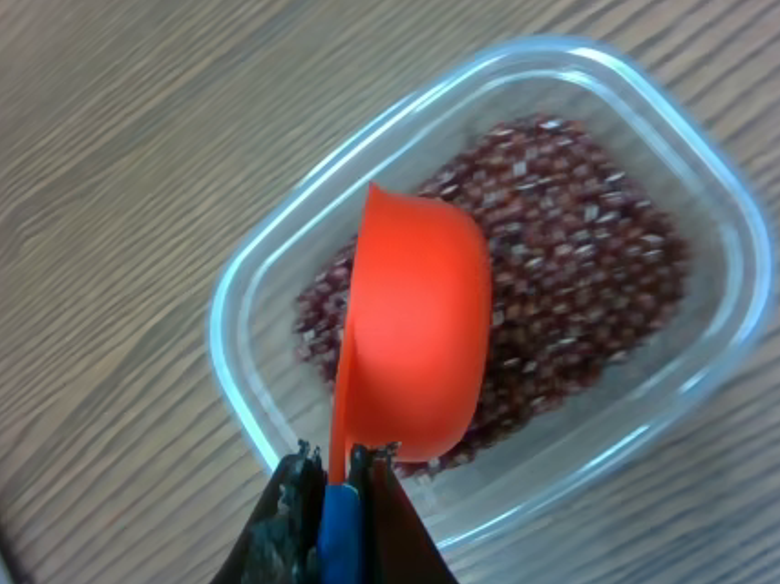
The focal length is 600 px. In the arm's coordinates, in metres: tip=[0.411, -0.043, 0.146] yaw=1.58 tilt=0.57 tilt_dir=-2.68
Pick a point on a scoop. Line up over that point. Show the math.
Scoop: at (413, 318)
Going straight down, the gripper lands at: (384, 456)
Gap right in the picture ≈ 0.006 m
Gap up in the picture ≈ 0.028 m
Picture right, in the arm's axes = (cos(yaw), sin(yaw)) = (cos(1.58), sin(1.58)) = (-0.009, 1.000)
Picture up, in the arm's axes = (-sin(yaw), cos(yaw)) = (-1.000, -0.009)
Move = gap right × picture right + gap up × picture up = 0.006 × (-0.009, 1.000) + 0.028 × (-1.000, -0.009) = (-0.028, 0.006) m
Goal = tip + move = (0.411, -0.043) + (-0.028, 0.006) = (0.383, -0.037) m
Length of the move = √((-0.028)² + 0.006²) = 0.029 m
Already lined up (within 0.02 m)? 0.029 ≥ 0.02, so no
